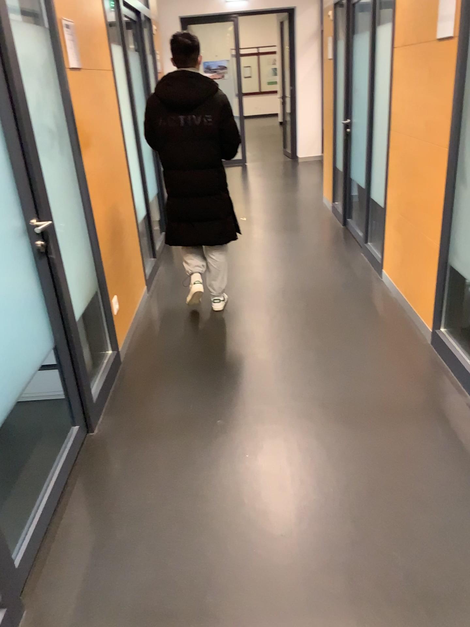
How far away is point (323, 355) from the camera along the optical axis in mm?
2979

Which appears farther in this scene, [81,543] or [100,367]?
[100,367]

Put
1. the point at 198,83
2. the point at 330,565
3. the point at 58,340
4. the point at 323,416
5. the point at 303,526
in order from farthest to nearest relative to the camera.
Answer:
1. the point at 198,83
2. the point at 323,416
3. the point at 58,340
4. the point at 303,526
5. the point at 330,565

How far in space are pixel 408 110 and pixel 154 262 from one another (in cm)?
249

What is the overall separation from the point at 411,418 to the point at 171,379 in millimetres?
1256

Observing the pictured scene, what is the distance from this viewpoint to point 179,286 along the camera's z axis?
4133 mm

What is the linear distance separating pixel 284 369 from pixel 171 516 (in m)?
1.14

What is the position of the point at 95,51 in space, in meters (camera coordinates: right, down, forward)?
(-0.72, -1.33, 2.70)

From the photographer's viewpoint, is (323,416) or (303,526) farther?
(323,416)

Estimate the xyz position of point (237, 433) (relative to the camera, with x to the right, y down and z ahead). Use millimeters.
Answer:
(16, 580, 2379)

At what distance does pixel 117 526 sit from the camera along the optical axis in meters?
1.92

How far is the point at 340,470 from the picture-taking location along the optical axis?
2096mm

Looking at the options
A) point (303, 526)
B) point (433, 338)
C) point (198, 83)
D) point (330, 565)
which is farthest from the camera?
point (198, 83)

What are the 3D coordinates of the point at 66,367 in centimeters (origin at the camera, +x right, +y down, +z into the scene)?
(-72, 26, 223)

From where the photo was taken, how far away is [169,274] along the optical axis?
4426mm

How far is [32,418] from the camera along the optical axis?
258cm

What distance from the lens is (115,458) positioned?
2.28m

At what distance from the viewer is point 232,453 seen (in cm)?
226

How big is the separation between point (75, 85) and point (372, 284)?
2.44 metres

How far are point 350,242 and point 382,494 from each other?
3228 mm

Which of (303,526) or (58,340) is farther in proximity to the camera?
(58,340)

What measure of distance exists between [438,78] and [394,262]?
1375 millimetres

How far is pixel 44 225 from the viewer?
6.40 ft
